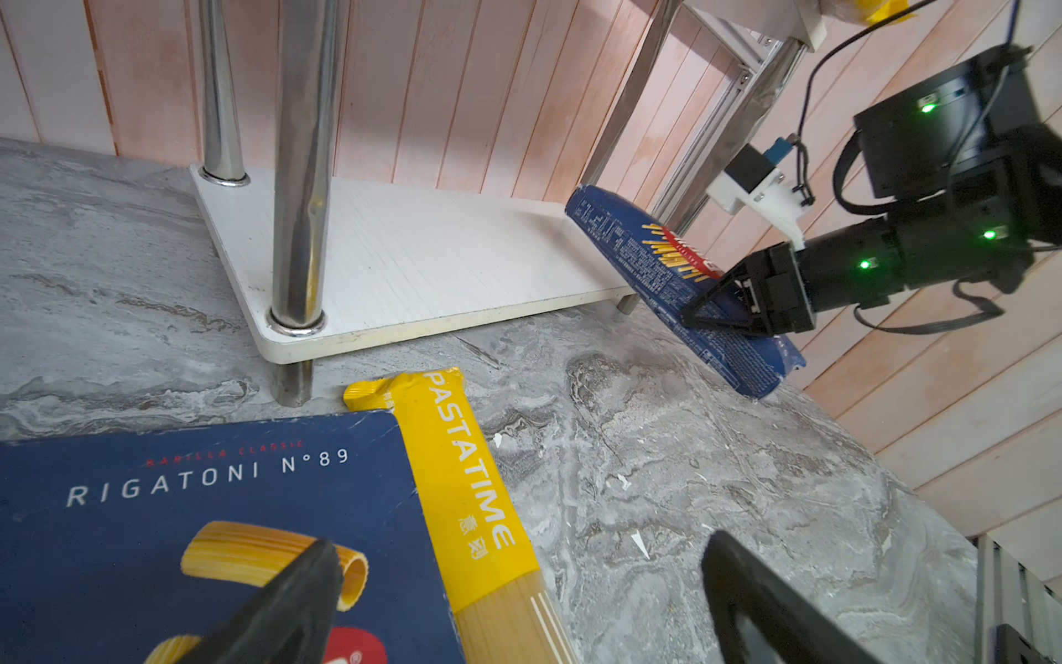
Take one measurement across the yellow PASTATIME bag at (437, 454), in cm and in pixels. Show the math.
Actual size ≈ 14.4 cm
Edges: (397, 376), (505, 584)
Size in pixels = sqrt((505 - 397)^2 + (584 - 376)^2) = 234 px
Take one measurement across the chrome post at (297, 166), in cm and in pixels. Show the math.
Actual size ≈ 2.2 cm
Edges: (277, 165), (330, 168)
Size in pixels = sqrt((330 - 277)^2 + (168 - 165)^2) = 53 px
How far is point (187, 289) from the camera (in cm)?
28.1
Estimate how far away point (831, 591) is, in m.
0.335
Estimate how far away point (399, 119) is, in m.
0.494
